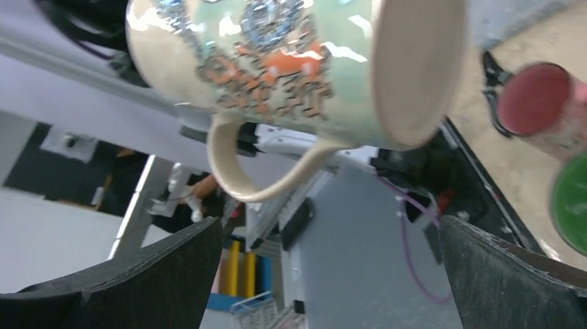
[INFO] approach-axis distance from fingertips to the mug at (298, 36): 3.4 centimetres
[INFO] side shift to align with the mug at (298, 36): Left by 1.0 centimetres
